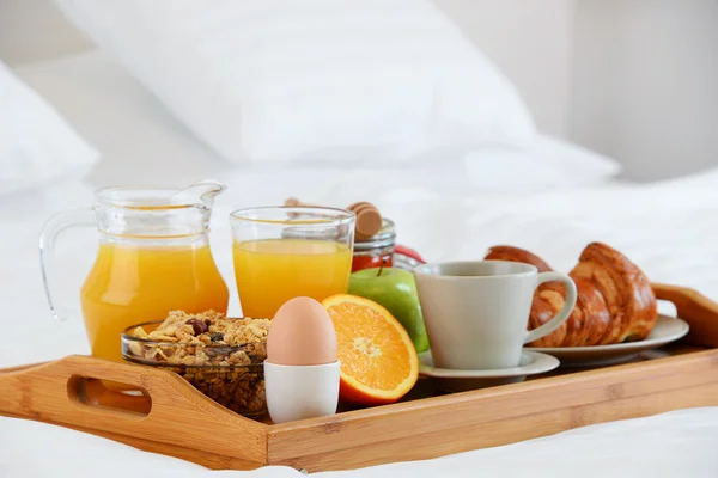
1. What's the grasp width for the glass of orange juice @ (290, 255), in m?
Roughly 0.097 meters.
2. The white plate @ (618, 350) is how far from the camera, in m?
Roughly 1.260 meters.
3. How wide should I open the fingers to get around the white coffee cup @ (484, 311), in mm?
Roughly 115 millimeters.
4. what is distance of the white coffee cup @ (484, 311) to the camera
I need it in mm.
Roughly 1184 millimeters.
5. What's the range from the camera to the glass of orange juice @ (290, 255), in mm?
Roughly 1210 millimeters.
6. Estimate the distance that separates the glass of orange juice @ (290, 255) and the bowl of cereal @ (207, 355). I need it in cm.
Roughly 15.2 centimeters.
